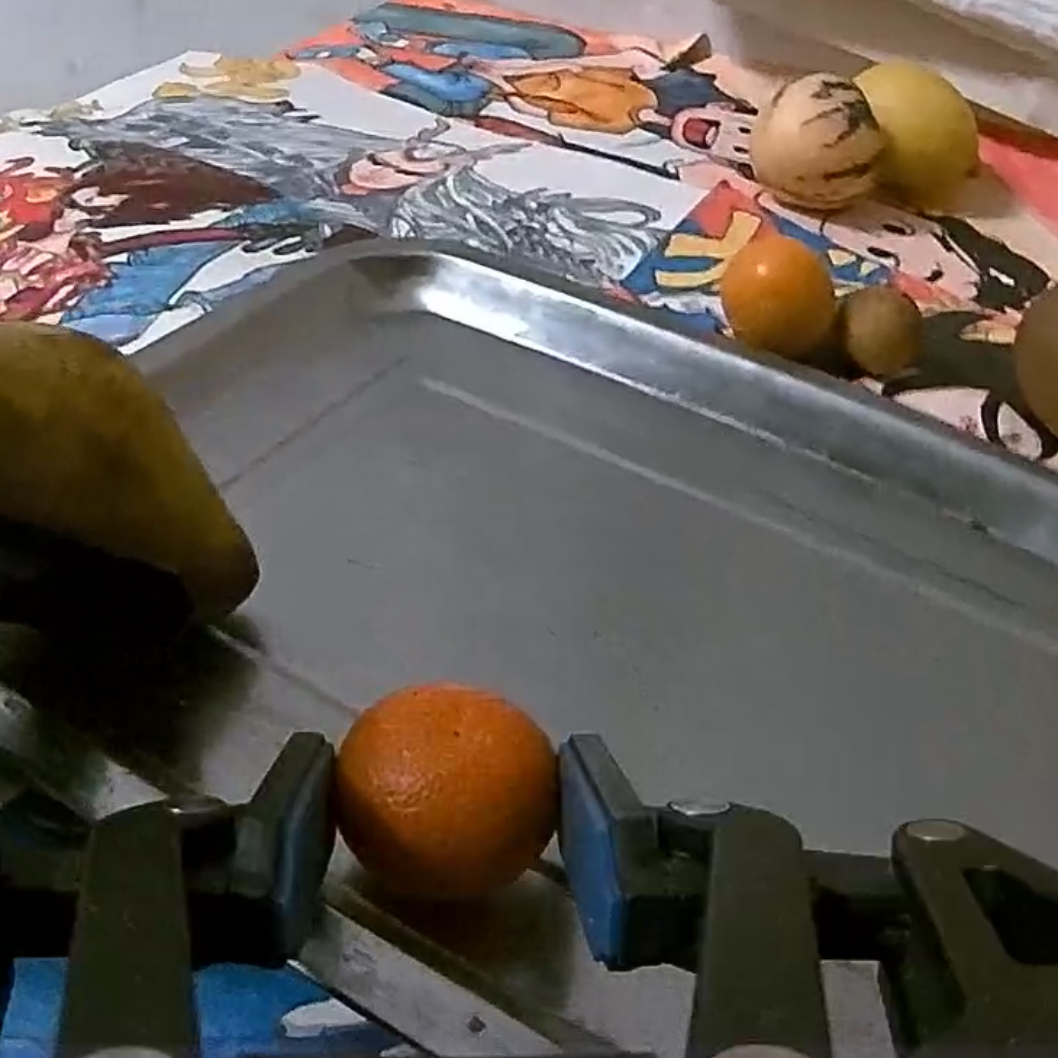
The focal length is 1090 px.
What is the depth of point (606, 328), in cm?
29.5
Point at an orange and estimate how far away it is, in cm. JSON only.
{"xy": [445, 790], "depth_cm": 13.3}
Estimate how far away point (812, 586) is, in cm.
23.2
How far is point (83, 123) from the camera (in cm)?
39.7
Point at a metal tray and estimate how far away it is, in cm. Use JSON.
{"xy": [942, 606], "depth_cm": 22.7}
